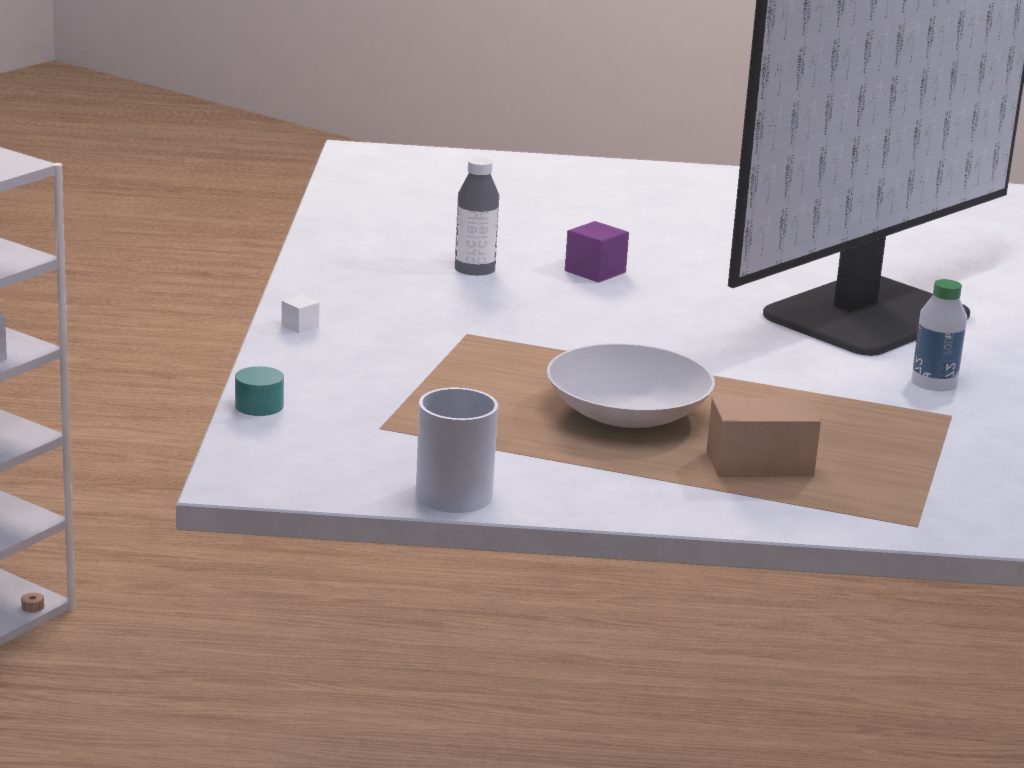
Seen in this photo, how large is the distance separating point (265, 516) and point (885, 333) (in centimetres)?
83.7

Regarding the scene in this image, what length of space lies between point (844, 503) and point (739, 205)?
38.5cm

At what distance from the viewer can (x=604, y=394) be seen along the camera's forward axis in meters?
2.295

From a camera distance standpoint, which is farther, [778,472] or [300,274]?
[300,274]

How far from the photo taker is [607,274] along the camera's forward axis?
2628 mm

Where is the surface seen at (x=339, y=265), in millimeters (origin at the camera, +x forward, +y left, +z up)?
(2628, 212, 145)

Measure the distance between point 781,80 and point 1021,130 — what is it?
2.504 metres

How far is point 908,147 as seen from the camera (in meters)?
2.504

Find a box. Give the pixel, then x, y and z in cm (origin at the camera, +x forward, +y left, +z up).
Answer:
[763, 437], at (211.9, -24.9, -5.3)

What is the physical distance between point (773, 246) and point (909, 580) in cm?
136.7

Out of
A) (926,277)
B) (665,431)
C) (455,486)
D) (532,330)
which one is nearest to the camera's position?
(455,486)

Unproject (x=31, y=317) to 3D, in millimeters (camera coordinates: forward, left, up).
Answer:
(4450, 999, 138)

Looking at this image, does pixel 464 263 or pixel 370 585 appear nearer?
pixel 464 263

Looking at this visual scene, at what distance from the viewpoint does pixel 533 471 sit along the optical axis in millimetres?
2122

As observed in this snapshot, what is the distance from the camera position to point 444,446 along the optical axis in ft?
6.573

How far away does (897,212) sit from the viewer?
2.532 metres

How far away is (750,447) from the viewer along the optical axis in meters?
2.122

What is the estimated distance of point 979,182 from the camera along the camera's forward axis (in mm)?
2645

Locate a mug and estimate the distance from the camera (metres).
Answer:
(456, 450), 2.003 metres
